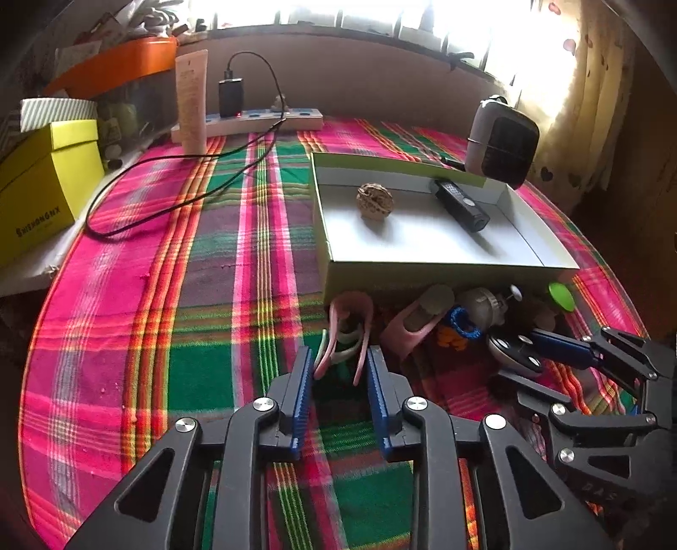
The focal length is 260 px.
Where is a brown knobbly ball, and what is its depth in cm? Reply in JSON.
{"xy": [375, 199], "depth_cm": 19.6}
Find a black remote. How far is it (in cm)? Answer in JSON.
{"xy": [457, 203], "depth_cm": 22.0}
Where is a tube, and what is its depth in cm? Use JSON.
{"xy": [196, 132], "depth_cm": 24.8}
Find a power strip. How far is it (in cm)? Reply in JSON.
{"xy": [254, 121], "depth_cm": 33.5}
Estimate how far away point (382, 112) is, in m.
0.531
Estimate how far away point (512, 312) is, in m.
0.153
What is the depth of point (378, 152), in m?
0.328
